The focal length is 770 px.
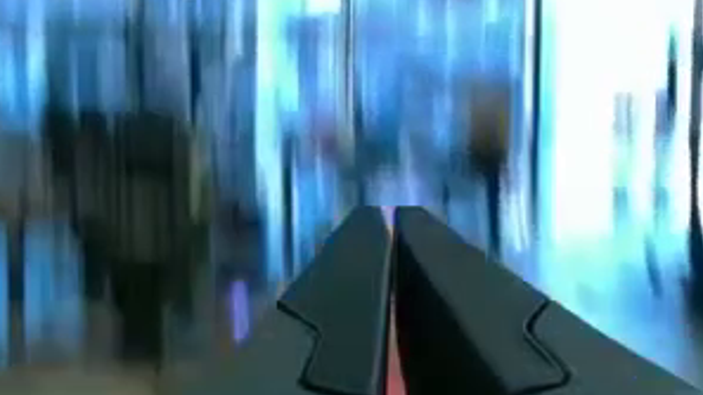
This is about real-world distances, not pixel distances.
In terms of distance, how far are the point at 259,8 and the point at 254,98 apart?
1.424 ft

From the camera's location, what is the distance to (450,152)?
152.44 inches

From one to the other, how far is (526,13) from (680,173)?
110.9 cm

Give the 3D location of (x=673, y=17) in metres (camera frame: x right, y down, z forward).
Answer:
(1.650, -0.925, 3.922)

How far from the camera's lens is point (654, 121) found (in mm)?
3919

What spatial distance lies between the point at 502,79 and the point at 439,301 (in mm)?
3967

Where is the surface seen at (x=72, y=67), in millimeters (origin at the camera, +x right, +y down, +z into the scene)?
(-1167, -545, 3160)

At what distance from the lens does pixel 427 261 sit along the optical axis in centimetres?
8.9

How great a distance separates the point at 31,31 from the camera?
10.092 feet

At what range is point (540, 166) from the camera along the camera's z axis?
3.939 metres

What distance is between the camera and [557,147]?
3.947 m

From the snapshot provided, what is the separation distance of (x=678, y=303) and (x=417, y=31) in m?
1.828

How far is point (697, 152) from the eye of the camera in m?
3.864

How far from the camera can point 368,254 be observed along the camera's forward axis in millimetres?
89

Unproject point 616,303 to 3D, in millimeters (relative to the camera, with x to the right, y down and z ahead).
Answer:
(1293, 510, 3880)

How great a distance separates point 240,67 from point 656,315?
232.5cm

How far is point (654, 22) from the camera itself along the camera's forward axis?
12.889 ft
